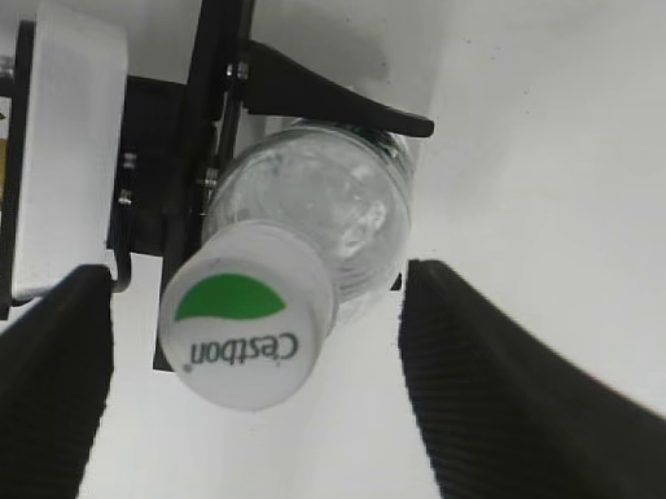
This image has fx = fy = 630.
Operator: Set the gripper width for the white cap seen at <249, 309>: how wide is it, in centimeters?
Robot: Roughly 3 cm.
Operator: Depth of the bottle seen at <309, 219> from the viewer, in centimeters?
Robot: I'd say 16 cm.
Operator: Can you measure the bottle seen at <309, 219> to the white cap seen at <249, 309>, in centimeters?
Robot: Best guess: 6 cm.
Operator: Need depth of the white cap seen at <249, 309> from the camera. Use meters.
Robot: Around 0.11 m.
